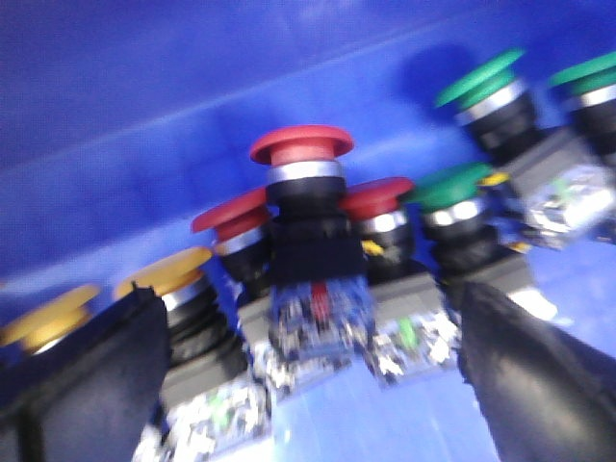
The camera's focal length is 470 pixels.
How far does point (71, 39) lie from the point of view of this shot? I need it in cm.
I'd estimate 18.6 centimetres.

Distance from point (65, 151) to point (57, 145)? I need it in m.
They're about 0.004 metres apart.

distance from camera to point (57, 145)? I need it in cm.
The camera is 19.3 centimetres from point (57, 145).

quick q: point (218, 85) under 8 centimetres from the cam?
Nope

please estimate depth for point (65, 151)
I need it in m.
Its depth is about 0.194 metres.

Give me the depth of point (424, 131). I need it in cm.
Looks like 20.5 centimetres.

